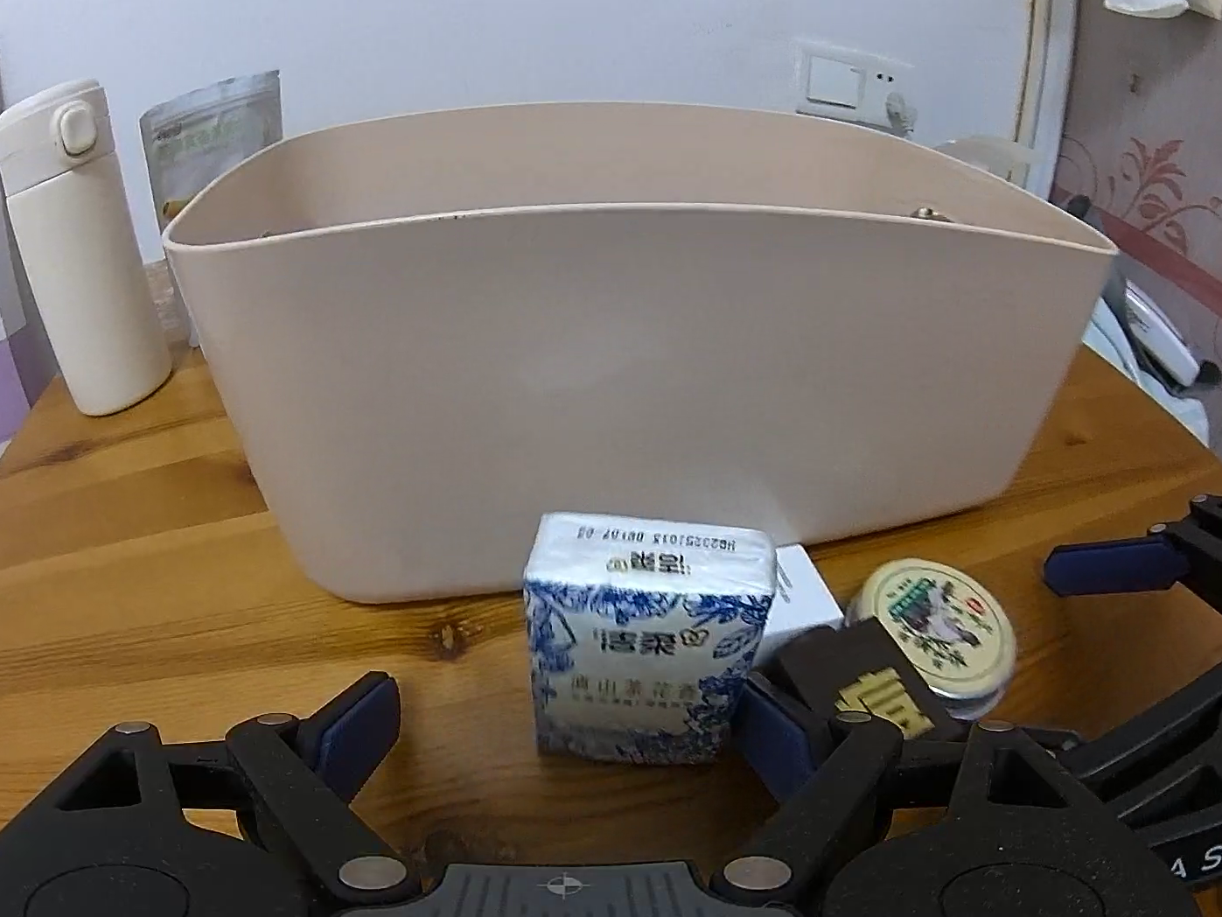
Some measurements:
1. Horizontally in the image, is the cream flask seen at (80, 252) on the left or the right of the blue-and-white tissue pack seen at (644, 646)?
left
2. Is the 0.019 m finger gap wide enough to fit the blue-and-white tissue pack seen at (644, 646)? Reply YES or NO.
NO
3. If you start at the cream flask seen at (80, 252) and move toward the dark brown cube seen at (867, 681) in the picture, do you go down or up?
down
